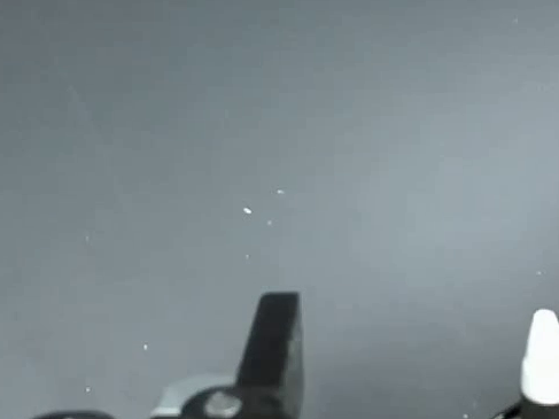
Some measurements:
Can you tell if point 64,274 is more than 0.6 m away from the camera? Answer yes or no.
no
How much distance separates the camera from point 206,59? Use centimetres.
~30.6 cm
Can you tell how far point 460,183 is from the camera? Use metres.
~0.292 m
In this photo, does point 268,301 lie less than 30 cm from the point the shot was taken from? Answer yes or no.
yes
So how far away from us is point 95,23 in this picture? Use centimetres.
~31.0 cm
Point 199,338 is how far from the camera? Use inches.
~10.8 in
